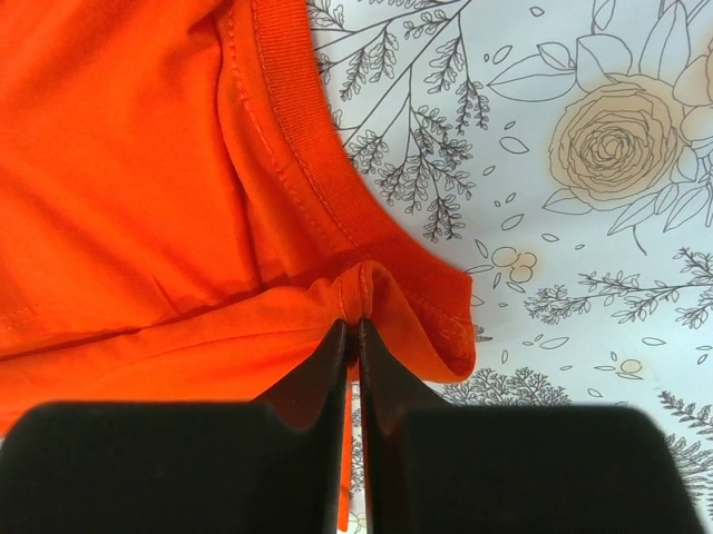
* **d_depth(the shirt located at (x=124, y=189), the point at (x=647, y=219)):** 3.3 cm
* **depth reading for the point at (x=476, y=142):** 14.8 cm
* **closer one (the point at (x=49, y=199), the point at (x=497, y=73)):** the point at (x=497, y=73)
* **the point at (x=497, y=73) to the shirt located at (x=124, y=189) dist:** 15.0 cm
